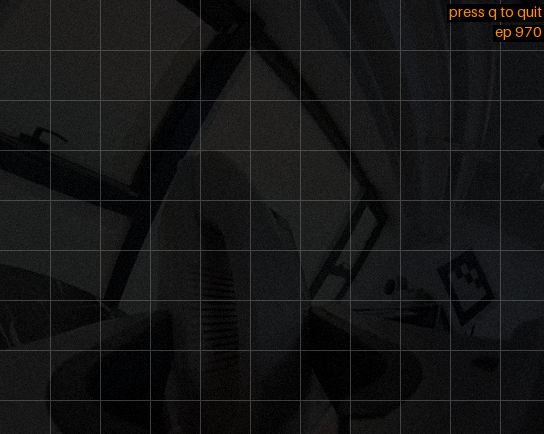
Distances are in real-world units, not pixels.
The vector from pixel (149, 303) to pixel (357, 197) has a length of 1.79 m.
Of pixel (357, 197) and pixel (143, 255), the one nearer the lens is pixel (143, 255).
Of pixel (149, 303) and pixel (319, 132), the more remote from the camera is pixel (319, 132).
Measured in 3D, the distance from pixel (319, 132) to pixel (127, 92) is 1.05 m.
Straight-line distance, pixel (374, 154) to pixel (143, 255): 1.47 m.
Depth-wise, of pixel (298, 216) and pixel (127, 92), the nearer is pixel (127, 92).
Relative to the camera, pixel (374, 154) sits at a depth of 1.29 m.
